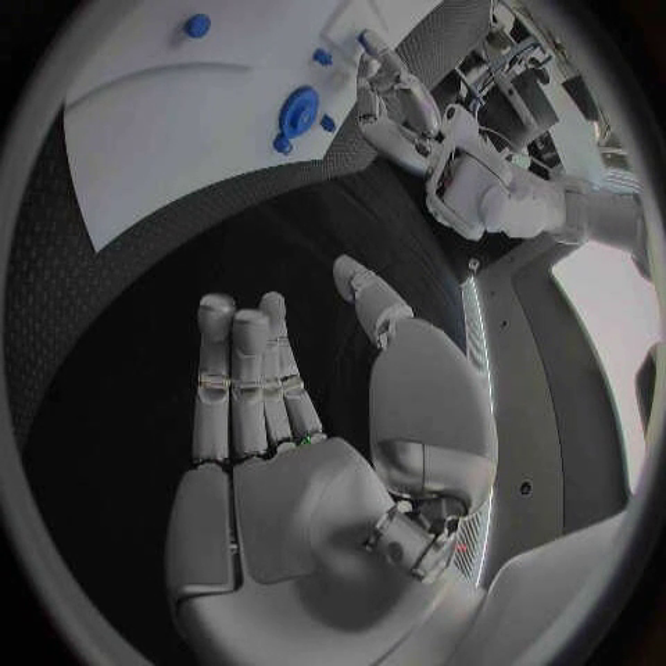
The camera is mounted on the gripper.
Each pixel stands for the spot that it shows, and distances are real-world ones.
Prompt: How much is the distance from pixel [289, 131] to pixel [186, 199]?
Response: Measured in 3D, the distance from pixel [289, 131] to pixel [186, 199] is 138 mm.

Prompt: From where this photo was taken, how far away is pixel [293, 178]?
Response: The camera is separated from pixel [293, 178] by 320 mm.

Prompt: Let me know the depth of pixel [261, 150].
Response: Measured from the camera, pixel [261, 150] is 187 mm away.

